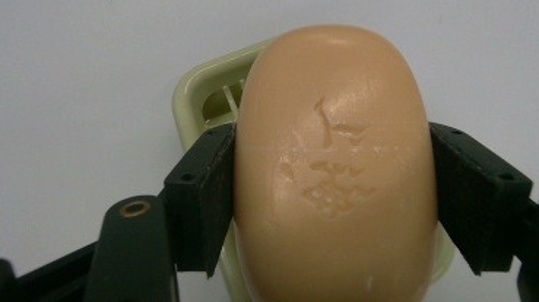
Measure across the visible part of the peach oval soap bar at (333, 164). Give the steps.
Physical span ≈ 5.0 cm
Opposite edges: (235, 164), (433, 164)
Span in the image = 433 - 235 = 198 px
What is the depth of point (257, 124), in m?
0.080
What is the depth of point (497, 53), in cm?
18.0
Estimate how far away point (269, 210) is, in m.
0.072
